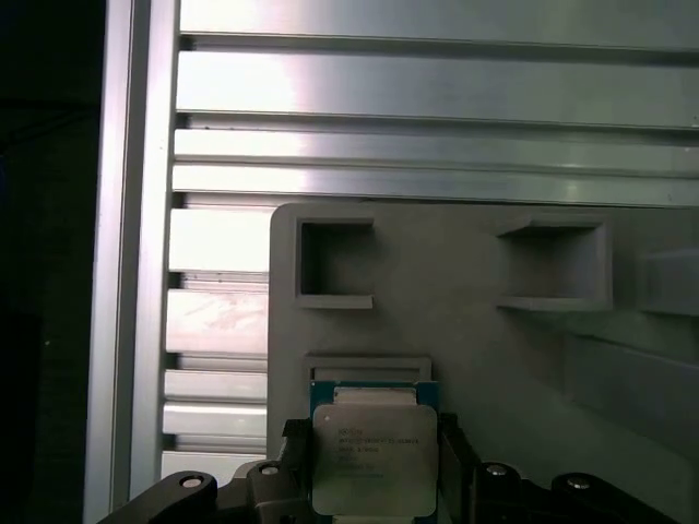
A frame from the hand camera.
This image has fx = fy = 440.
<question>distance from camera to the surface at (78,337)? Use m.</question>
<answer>Approx. 1.049 m</answer>
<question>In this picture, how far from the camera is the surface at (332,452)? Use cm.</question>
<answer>Approx. 14.8 cm</answer>
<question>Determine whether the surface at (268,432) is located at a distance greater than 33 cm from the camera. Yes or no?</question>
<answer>No</answer>
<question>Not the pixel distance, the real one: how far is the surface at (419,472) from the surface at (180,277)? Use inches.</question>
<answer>Approx. 5.7 in</answer>
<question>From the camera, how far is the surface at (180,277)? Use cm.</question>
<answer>Approx. 21.6 cm</answer>
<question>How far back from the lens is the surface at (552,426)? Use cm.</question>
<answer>Approx. 20.5 cm</answer>
